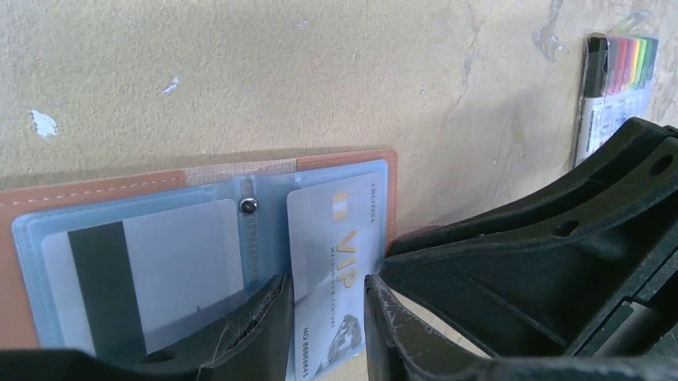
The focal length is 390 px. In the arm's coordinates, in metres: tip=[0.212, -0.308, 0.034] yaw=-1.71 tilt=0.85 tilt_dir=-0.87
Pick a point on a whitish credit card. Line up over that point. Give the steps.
Whitish credit card: pixel (335, 210)
Going straight down, the gripper lands at: (308, 272)
Gap right in the picture ~ 0.014 m
Gap up in the picture ~ 0.024 m
Picture right, in the arm's axes = (cos(yaw), sin(yaw)) = (cos(-1.71), sin(-1.71)) = (-0.139, -0.990)
Picture up, in the arm's axes = (-sin(yaw), cos(yaw)) = (0.990, -0.139)
Move = gap right * picture right + gap up * picture up = 0.014 * (-0.139, -0.990) + 0.024 * (0.990, -0.139) = (0.022, -0.017) m
Goal = tip + move = (0.212, -0.308) + (0.022, -0.017) = (0.234, -0.325) m
Length of the move = sqrt(0.022**2 + (-0.017)**2) = 0.028 m
Lined up already (within 0.02 m)? 0.028 >= 0.02, so no
